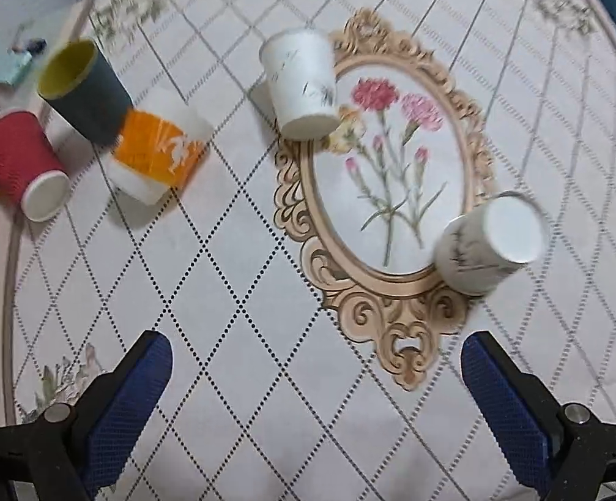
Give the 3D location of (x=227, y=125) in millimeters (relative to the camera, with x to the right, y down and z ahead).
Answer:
(-79, -121, 345)

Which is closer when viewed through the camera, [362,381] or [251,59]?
[362,381]

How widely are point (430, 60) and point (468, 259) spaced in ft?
0.78

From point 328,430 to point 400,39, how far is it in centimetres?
40.0

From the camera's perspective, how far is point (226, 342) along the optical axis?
0.30m

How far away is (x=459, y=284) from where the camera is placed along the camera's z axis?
287mm

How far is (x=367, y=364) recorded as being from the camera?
0.29 meters

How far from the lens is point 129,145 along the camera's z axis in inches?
10.66

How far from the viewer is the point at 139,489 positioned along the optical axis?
0.27 m

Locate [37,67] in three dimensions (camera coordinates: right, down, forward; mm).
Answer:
(-400, -257, 391)

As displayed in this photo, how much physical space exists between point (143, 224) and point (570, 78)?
520 mm

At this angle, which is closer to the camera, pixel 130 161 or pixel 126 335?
pixel 130 161

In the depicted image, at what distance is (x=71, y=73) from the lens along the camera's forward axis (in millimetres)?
277

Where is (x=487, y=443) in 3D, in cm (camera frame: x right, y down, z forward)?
(15.2, 16.8, 26.5)

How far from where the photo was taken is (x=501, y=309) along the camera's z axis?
293mm

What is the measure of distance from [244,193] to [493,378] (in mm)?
274

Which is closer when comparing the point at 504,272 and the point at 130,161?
the point at 504,272

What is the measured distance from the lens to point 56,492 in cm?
4.7

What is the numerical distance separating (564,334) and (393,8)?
409 mm

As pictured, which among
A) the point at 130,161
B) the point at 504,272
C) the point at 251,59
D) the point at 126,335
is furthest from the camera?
the point at 251,59

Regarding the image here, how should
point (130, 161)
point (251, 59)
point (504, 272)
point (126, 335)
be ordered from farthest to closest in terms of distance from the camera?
point (251, 59) → point (126, 335) → point (130, 161) → point (504, 272)

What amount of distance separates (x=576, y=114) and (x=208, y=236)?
0.43 metres

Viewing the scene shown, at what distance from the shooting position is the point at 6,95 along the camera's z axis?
38.5 cm
